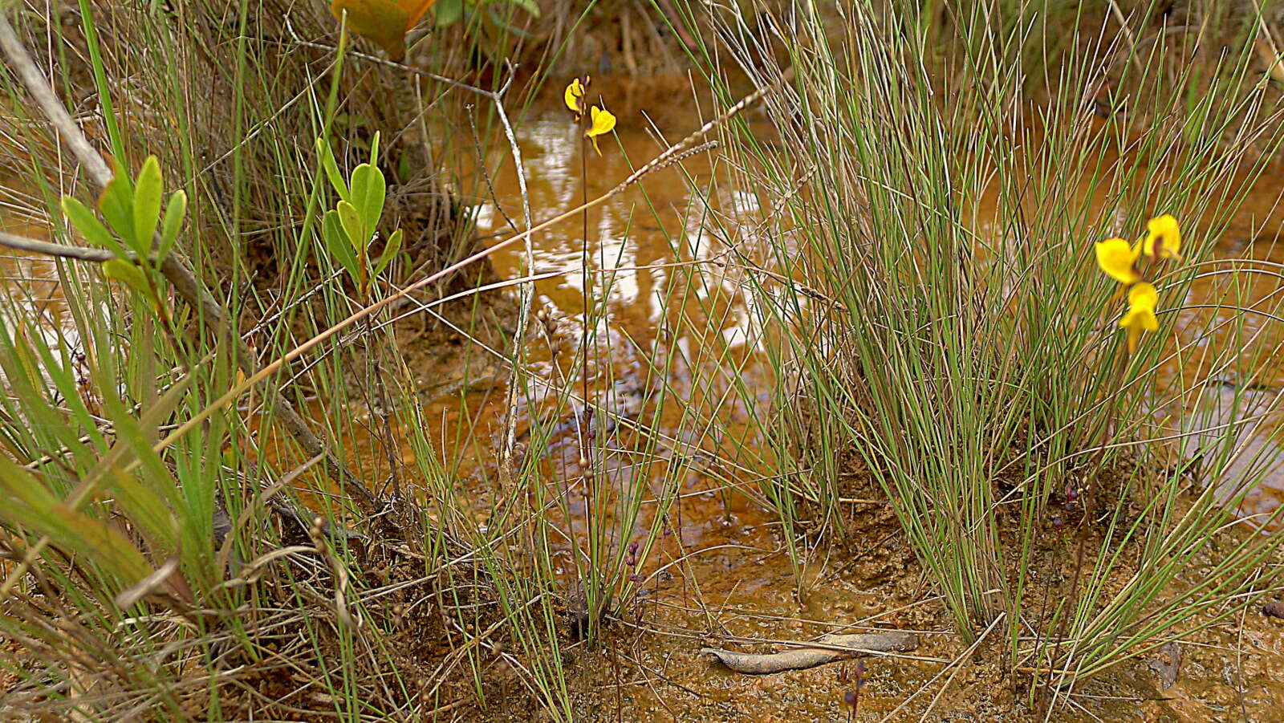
[request] Please, the length of the green leaf at pixel (147, 205), in mm? Roughly is fine. Just the number.
[reply] 38
